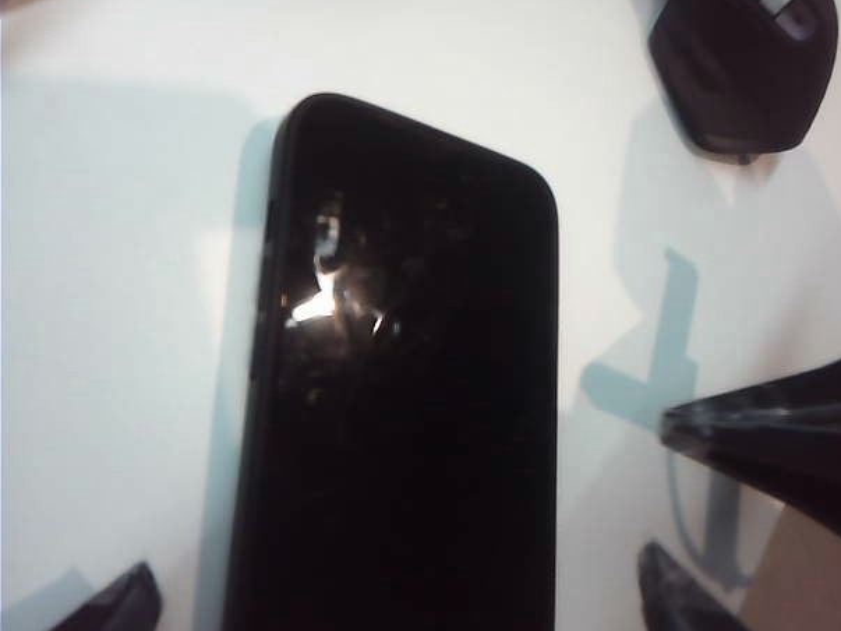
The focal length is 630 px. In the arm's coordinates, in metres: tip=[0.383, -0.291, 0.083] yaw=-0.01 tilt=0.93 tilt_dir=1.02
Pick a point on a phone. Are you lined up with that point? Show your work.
Phone: at (406, 406)
Spot straight below the gripper: (300, 553)
Error right in the picture ≈ 0.022 m
Error up in the picture ≈ 0.030 m
Picture right, in the arm's axes = (cos(yaw), sin(yaw)) = (cos(-0.01), sin(-0.01)) = (1.000, -0.010)
Picture up, in the arm's axes = (-sin(yaw), cos(yaw)) = (0.010, 1.000)
Move = error right × picture right + error up × picture up = 0.022 × (1.000, -0.010) + 0.030 × (0.010, 1.000) = (0.022, 0.030) m
Target = tip + move = (0.383, -0.291) + (0.022, 0.030) = (0.405, -0.261) m
Distance to move = √(0.022² + 0.030²) = 0.037 m
Lined up (within 0.02 m)? 0.037 ≥ 0.02, so no
